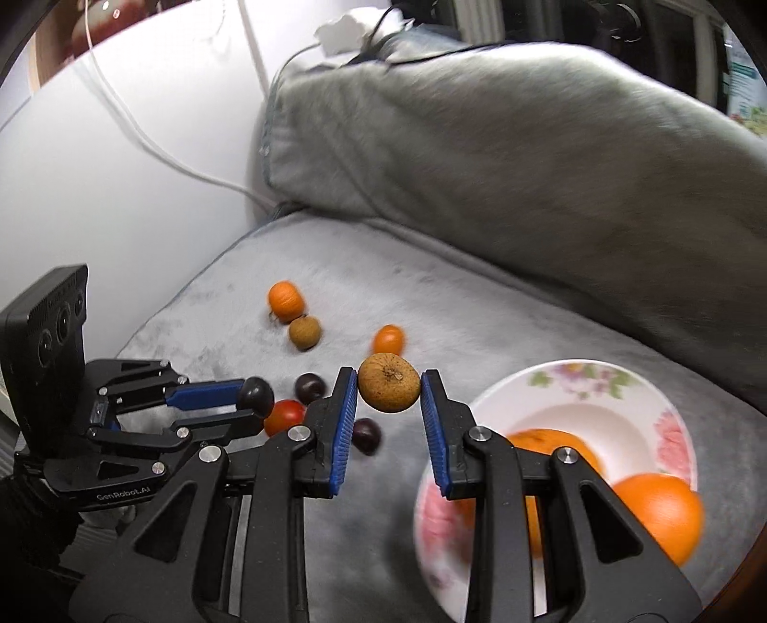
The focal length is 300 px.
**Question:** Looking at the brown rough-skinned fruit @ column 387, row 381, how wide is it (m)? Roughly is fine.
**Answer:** 0.03

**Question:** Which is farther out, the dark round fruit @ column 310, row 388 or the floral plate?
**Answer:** dark round fruit

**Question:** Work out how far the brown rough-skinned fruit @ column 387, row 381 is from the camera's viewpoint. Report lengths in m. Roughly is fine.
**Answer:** 0.12

